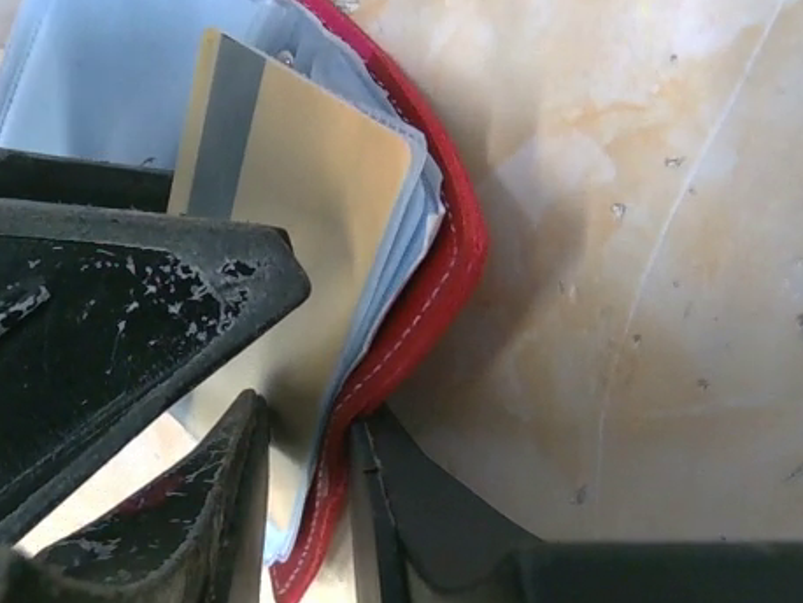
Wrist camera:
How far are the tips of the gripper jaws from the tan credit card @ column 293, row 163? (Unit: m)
I estimate 0.047 m.
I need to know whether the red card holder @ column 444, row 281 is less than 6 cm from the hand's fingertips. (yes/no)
yes
